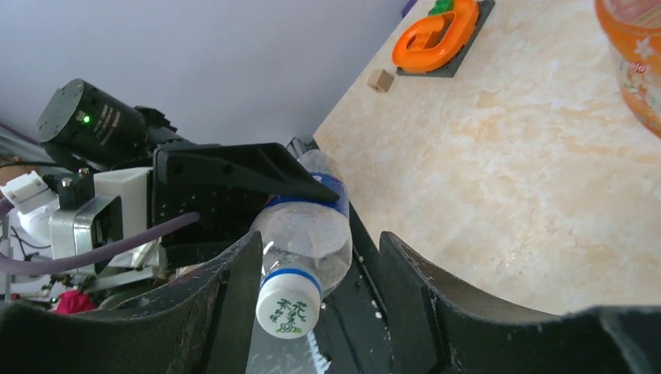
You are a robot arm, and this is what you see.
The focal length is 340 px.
Compared with panning right, does panning the camera left carry more or less chance of the squat orange bottle @ <630, 17> blocking the middle of the view?

less

For someone opposite the camera, to bring the squat orange bottle @ <630, 17> closer to the white cap @ <290, 292>, should I say move it to your right or left?

right

